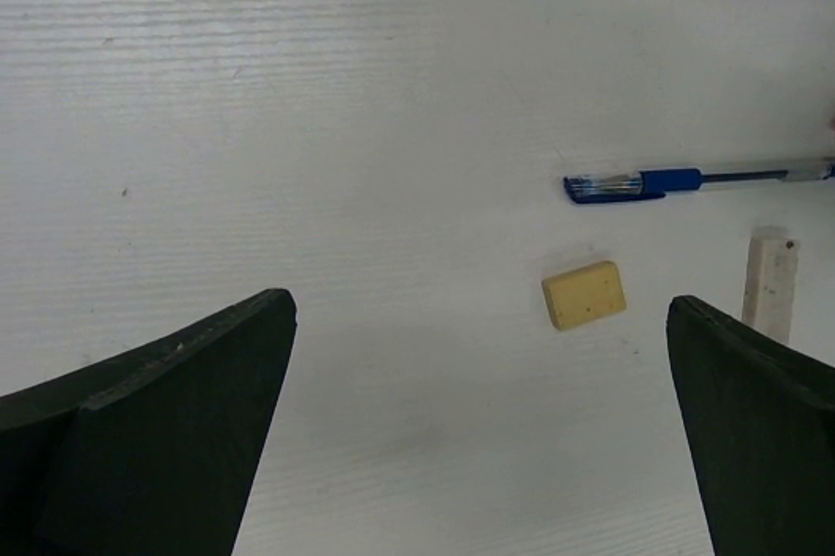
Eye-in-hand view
(1) Would pushing the beige eraser located at (584, 296) to the left, as seen from the camera, move it toward the long white eraser located at (769, 283)?
Solution: no
(2) After rotating the picture a whole turn, is the long white eraser located at (769, 283) on the right or left of the beige eraser located at (584, 296)?
Solution: right
